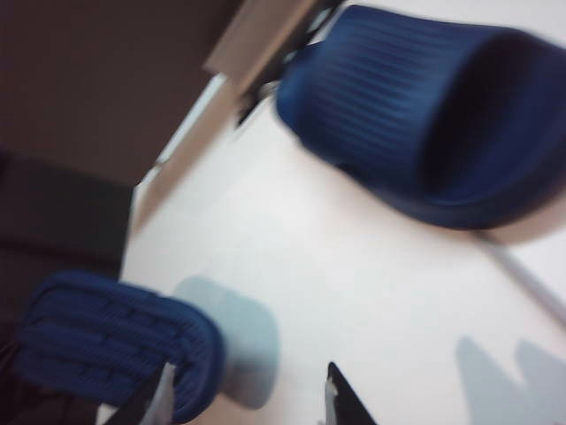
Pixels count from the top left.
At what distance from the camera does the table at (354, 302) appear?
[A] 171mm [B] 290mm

B

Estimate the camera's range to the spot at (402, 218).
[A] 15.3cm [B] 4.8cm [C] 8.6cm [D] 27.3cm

D

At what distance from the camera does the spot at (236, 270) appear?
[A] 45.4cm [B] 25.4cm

A

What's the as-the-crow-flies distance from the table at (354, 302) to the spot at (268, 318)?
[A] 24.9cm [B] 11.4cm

B

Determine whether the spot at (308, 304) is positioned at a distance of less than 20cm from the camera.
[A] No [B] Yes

A

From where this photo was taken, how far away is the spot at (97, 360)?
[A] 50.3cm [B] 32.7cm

B

